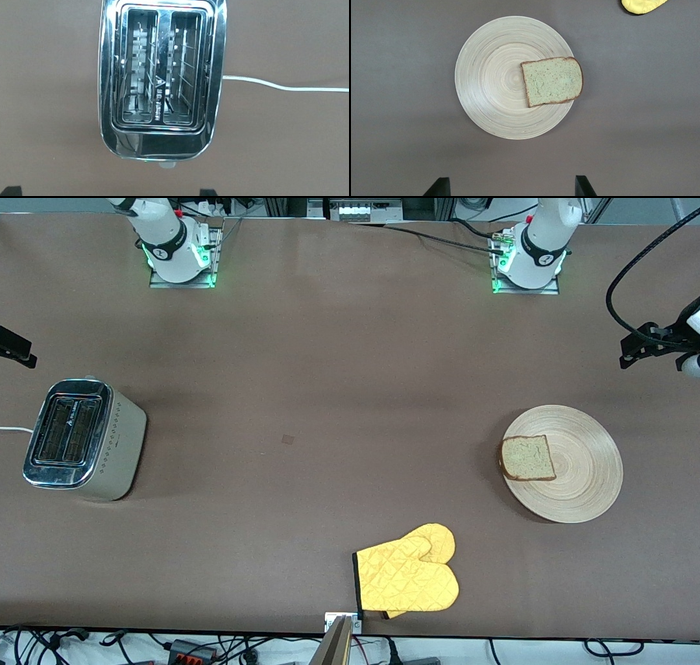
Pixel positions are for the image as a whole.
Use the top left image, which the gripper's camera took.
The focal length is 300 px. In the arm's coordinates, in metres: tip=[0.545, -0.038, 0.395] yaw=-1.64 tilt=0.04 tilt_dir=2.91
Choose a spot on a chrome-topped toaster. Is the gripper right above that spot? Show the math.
Chrome-topped toaster: at (160, 81)
Where the gripper would land: (124, 106)
Gap right in the image ≈ 0.046 m
Gap up in the image ≈ 0.033 m
Image right, in the arm's axes = (cos(yaw), sin(yaw)) = (cos(-1.64), sin(-1.64)) = (-0.069, -0.998)
Image up, in the arm's axes = (-sin(yaw), cos(yaw)) = (0.998, -0.069)
Move = gap right × image right + gap up × image up = 0.046 × (-0.069, -0.998) + 0.033 × (0.998, -0.069) = (0.030, -0.048) m
Target = tip + move = (0.545, -0.038) + (0.030, -0.048) = (0.575, -0.086) m
Distance to move = √(0.030² + (-0.048)²) = 0.057 m
Lined up (within 0.02 m)? 0.057 ≥ 0.02, so no
